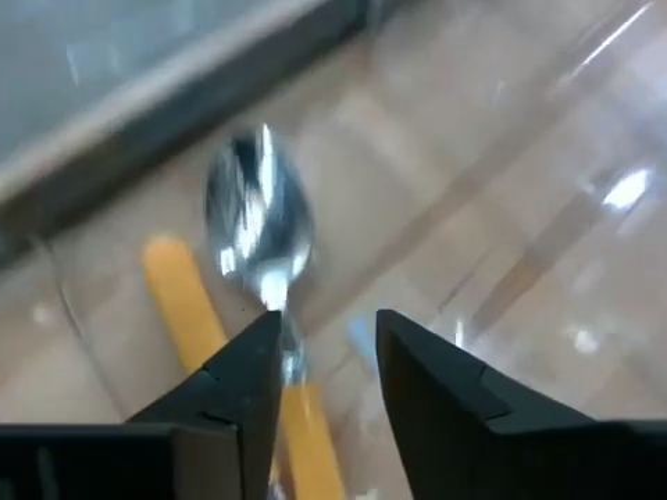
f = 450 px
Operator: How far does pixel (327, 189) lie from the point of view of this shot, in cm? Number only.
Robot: 19.1
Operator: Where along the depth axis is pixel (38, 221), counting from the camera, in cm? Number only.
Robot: 16.3
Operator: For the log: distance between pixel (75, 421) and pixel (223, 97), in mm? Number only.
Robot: 139
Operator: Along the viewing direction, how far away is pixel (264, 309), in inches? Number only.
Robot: 6.6
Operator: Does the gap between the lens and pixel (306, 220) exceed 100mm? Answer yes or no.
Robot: yes
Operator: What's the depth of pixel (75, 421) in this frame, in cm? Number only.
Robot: 14.7
